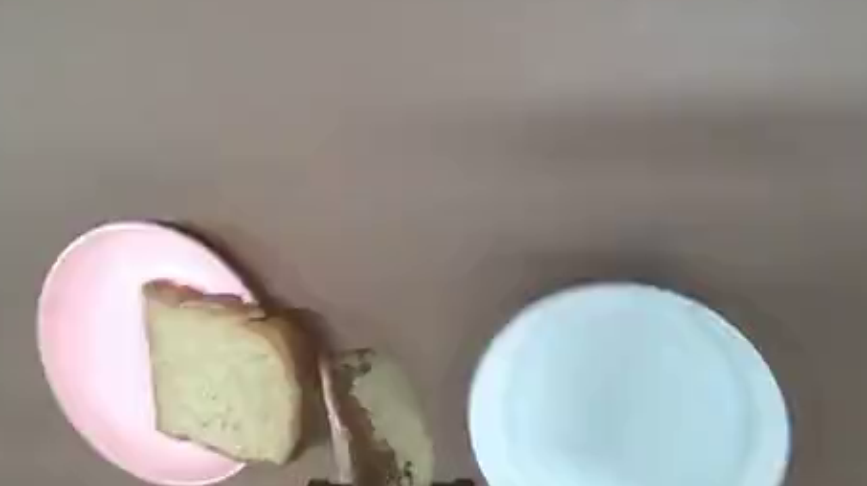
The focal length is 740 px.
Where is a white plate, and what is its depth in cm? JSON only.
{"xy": [630, 427], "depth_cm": 45.3}
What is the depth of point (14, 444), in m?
0.63
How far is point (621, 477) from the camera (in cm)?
46.3
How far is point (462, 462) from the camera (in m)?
0.50
